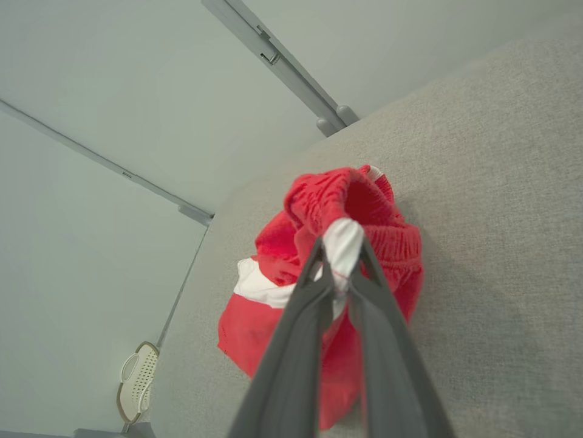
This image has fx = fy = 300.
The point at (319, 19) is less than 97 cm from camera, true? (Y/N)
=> Y
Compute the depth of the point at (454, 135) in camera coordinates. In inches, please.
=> 9.9 in
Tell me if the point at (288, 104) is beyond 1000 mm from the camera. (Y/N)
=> N
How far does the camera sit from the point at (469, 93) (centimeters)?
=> 26.5 cm
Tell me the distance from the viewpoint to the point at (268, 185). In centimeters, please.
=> 47.1 cm
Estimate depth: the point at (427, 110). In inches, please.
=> 11.7 in
